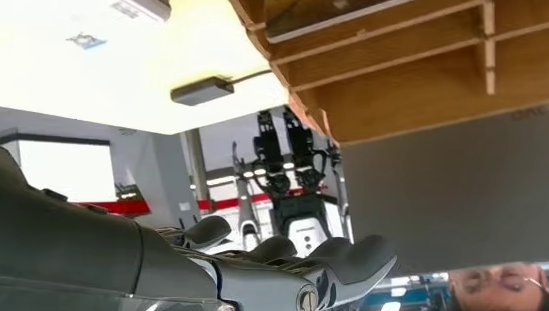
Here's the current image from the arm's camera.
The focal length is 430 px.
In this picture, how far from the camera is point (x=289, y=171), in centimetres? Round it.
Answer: 252 cm
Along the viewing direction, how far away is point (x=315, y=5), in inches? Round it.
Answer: 6 in
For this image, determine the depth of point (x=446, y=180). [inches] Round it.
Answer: 14 in
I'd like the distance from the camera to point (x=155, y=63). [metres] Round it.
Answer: 0.46 m
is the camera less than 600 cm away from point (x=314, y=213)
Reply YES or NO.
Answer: YES
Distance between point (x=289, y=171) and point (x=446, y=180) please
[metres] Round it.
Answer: 2.16 m
